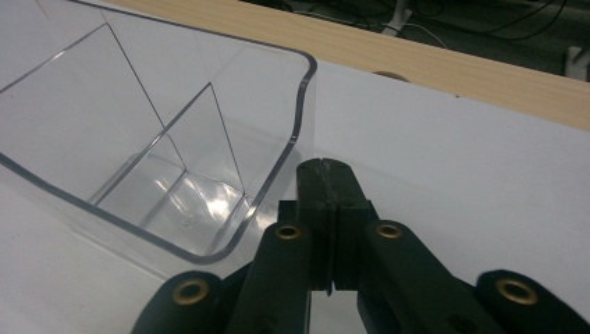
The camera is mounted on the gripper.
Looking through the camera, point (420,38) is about 1374 millimeters away.
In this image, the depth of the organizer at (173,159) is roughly 196 millimeters.
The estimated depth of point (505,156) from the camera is 188 millimeters.
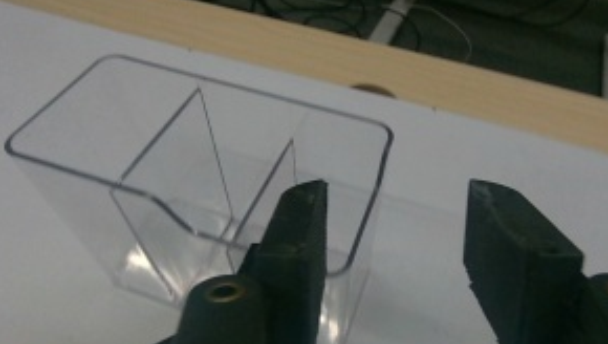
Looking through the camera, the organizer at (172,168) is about 214 millimeters away.
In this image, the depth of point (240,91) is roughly 193 millimeters.
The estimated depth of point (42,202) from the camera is 283 millimeters.
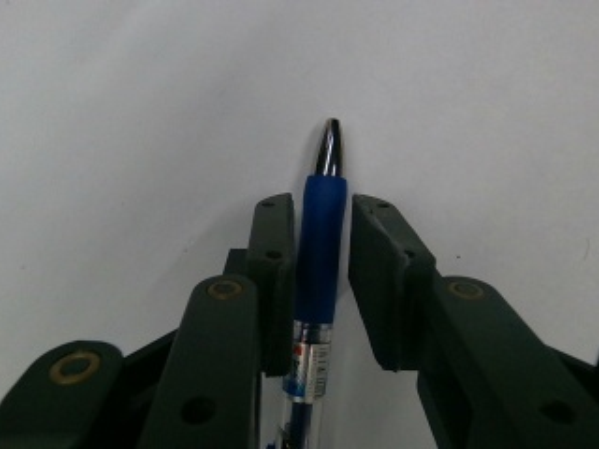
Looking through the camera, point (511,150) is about 120 millimeters away.
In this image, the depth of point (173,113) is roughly 117 millimeters.
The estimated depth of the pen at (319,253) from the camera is 96 millimeters.
